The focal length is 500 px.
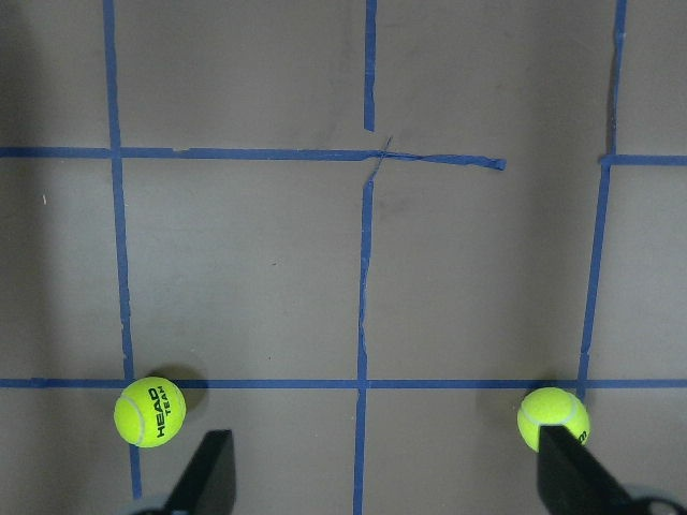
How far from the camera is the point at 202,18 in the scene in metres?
0.460

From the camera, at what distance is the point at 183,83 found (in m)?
0.470

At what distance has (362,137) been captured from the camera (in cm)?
48.5

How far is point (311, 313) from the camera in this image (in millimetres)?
515

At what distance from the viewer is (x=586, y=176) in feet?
1.633

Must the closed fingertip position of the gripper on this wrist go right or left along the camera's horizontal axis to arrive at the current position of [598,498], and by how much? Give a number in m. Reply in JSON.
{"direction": "right", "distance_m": 0.044}

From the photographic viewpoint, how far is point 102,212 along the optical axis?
489 mm

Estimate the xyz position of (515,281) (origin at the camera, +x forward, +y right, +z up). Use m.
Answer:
(0.515, 0.177, -0.023)

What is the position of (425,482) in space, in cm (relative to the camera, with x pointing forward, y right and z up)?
(55.2, 9.0, -24.8)

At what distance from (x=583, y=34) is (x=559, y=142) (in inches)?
3.99

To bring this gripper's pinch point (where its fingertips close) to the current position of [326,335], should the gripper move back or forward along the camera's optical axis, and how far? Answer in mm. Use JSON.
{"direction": "forward", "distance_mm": 359}

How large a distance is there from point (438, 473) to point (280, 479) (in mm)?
174

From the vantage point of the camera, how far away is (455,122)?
48.5 centimetres

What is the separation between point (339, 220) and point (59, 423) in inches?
14.49

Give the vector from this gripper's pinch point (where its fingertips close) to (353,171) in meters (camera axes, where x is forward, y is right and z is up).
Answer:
(0.330, -0.003, 0.144)

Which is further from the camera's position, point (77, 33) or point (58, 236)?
point (58, 236)

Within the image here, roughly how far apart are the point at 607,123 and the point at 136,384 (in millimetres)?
526

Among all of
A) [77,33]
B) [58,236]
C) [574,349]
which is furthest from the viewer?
[574,349]

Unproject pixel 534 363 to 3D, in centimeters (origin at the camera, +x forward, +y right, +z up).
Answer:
(53.1, 20.2, -11.1)

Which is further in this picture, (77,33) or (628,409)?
(628,409)

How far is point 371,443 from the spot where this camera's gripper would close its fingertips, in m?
0.408

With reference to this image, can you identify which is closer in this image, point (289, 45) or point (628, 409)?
point (289, 45)

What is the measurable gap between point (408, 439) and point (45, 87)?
1.662 ft

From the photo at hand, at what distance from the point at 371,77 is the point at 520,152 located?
0.534 ft

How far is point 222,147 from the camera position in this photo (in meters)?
0.482

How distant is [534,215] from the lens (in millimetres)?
503

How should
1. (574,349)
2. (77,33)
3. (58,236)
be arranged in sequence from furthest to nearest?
(574,349), (58,236), (77,33)
